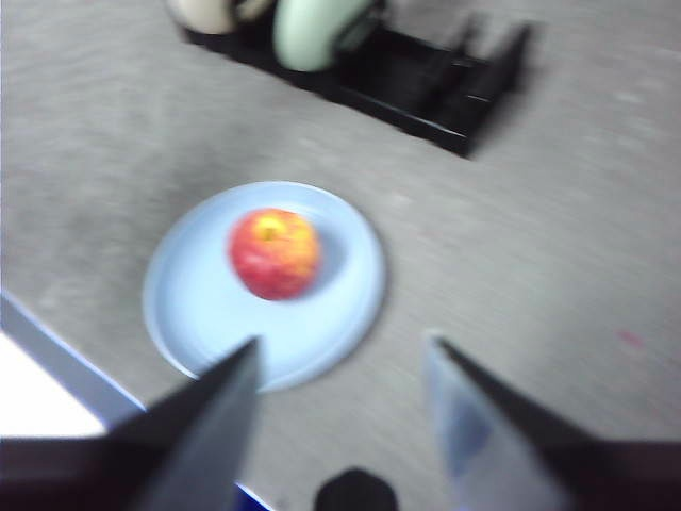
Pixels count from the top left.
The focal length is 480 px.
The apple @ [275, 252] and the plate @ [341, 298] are 88 millimeters apart.
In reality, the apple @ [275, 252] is 71 millimeters wide.
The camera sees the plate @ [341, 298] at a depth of 417 millimeters.
